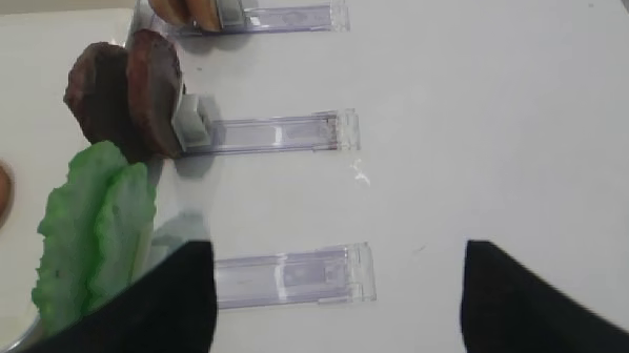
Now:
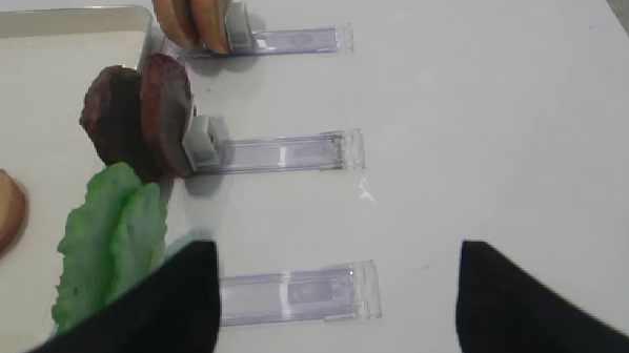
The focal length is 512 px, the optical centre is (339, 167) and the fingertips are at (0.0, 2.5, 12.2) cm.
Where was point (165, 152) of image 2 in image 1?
[154, 132]
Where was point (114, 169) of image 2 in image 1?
[98, 148]
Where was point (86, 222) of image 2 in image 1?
[69, 202]
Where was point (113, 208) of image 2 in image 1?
[98, 189]
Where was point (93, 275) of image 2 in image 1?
[75, 257]
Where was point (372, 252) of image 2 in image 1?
[367, 234]
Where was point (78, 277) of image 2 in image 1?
[60, 260]
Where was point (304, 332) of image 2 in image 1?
[298, 315]
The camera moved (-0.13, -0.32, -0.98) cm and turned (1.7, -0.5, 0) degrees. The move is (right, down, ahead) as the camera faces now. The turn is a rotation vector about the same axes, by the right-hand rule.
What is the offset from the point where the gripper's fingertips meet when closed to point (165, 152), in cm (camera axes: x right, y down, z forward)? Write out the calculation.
In image 1: (154, 132)
Lens distortion: small
With the camera's turn undone = (154, 132) rotated by (-1.7, 0.5, 0) degrees = (159, 147)
Parallax in x = 159 − 165 = -6 px, too small to triangulate
Depth ≈ 35.6 cm
Right of the camera = (x − centre x) × depth ÷ focal length = (165 − 339) × 35.6 ÷ 512 = -12.1 cm
Down from the camera = (y − centre y) × depth ÷ focal length = (152 − 167) × 35.6 ÷ 512 = -1.0 cm
From the fingertips = (right, down, depth) − fingertips = (-12.1, -1.0, 35.6) − (0.0, 2.5, 12.2) = (-12.1, -3.5, 23.4) cm
Between the fingers? no
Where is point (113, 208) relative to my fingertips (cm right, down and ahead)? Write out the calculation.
In image 1: (98, 189)
Lens distortion: small, but the shift is too small to rely on once the turn is undone
Depth ≈ 27.1 cm
Right of the camera ≈ -11.8 cm
Down from the camera ≈ 2.2 cm
From the fingertips = (right, down, depth) − fingertips = (-11.8, 2.2, 27.1) − (0.0, 2.5, 12.2) = (-11.8, -0.3, 14.9) cm
Between the fingers? no
